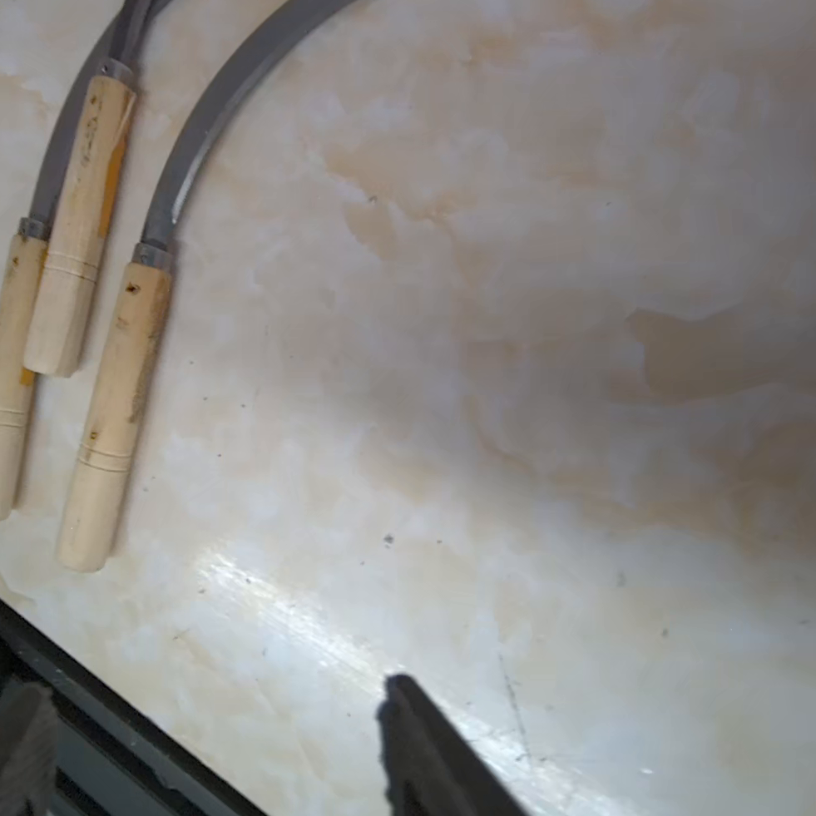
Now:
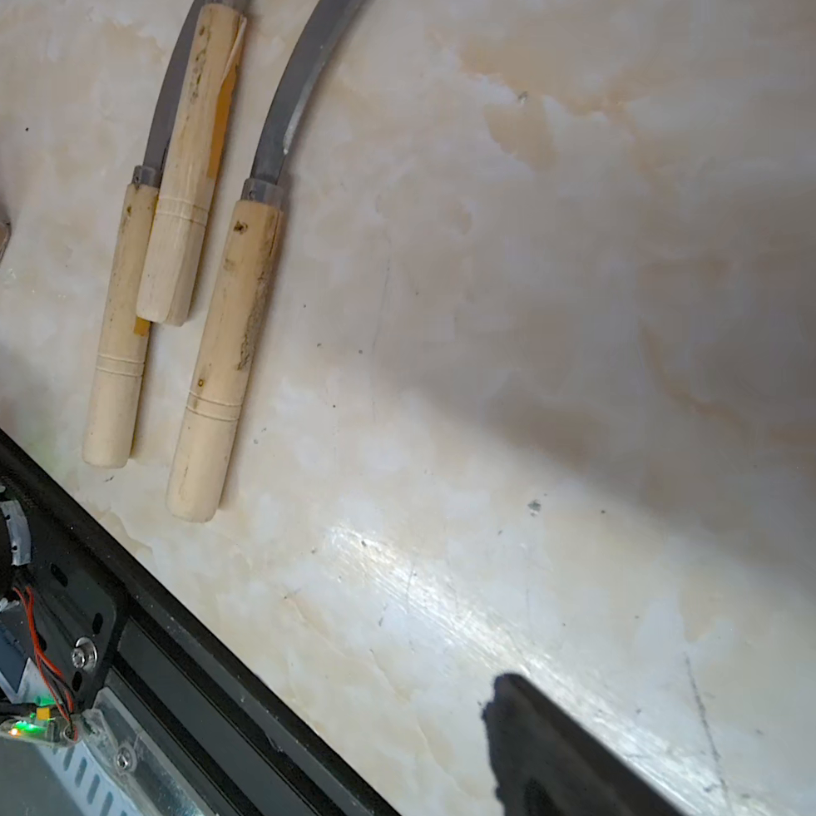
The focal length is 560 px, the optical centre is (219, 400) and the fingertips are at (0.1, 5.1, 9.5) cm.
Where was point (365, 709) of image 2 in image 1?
[250, 735]
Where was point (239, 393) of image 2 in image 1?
[130, 444]
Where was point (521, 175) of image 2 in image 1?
[372, 263]
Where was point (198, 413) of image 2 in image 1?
[91, 465]
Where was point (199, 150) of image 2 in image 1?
[90, 211]
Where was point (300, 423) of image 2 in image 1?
[188, 471]
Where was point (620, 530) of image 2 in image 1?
[452, 556]
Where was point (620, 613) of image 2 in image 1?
[453, 624]
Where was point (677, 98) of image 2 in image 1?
[483, 217]
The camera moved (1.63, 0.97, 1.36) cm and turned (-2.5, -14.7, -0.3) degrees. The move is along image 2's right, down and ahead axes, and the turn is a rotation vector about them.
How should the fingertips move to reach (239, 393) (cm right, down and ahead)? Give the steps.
Same point in image 1: (130, 444)
Lens distortion: small
With the camera's turn undone = (130, 444) rotated by (2.5, 14.7, 0.3) degrees = (274, 419)
Shift in x = 274 - 239 = 35 px
Pixels from centre = 274 - 219 = 55 px
Depth = (focal length * move right - pixels from centre * move ahead) / shift = (560 * 1.63 - 55 * 1.36) / 35 = (912.8 - 74.8) / 35 = 838 / 35 = 23.9 cm
Right of the camera = (x - centre x) * depth / focal length = (239 - 219) * 23.9 / 560 = 0.9 cm
Down from the camera = (y - centre y) * depth / focal length = (393 - 400) * 23.9 / 560 = -0.3 cm
Offset = (right, down, depth) - fingertips = (0.9, -0.3, 23.9) - (0.1, 5.1, 9.5) = (0.8, -5.4, 14.4) cm
Between the fingers? no
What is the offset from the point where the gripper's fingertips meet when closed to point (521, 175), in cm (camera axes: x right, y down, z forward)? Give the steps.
Same point in image 1: (372, 263)
Lens distortion: small, but non-square pixels can throw off triangulation
Estimated depth ~ 18.8 cm
Right of the camera ~ 10.1 cm
Down from the camera ~ -7.0 cm
Offset = (right, down, depth) - fingertips = (10.1, -7.0, 18.8) - (0.1, 5.1, 9.5) = (10.0, -12.1, 9.3) cm
Between the fingers? no
